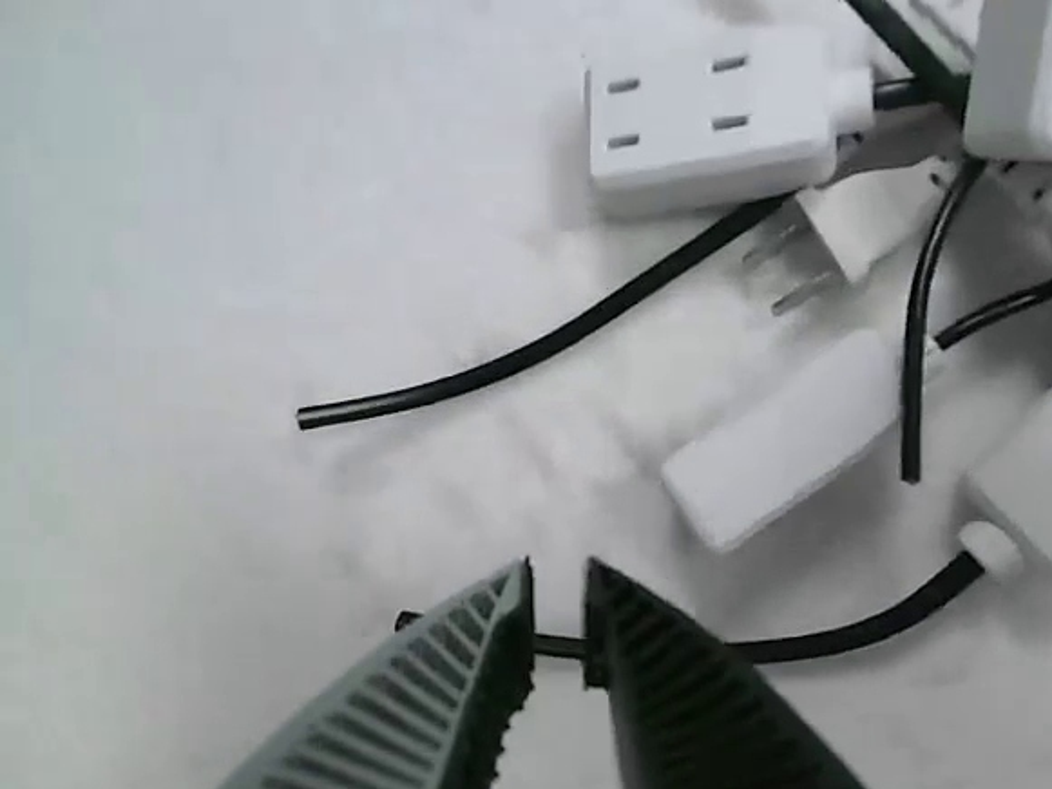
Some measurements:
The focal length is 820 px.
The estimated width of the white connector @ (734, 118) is 3.1 centimeters.
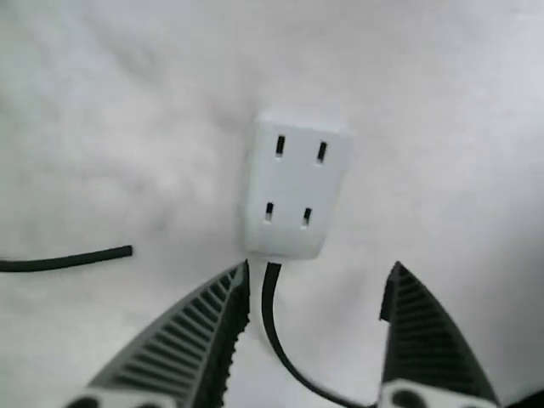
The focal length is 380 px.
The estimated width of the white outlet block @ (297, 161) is 3.1 centimeters.
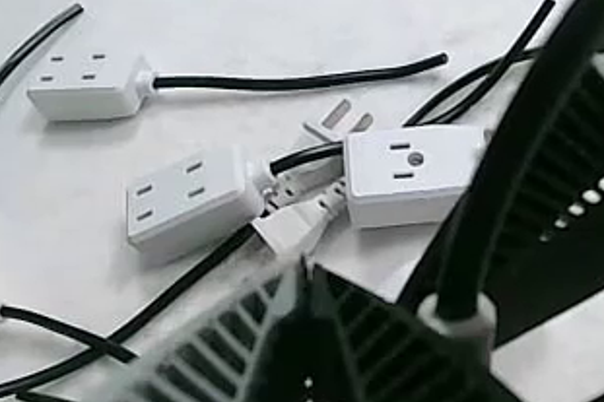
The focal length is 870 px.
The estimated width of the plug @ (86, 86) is 3.1 centimeters.
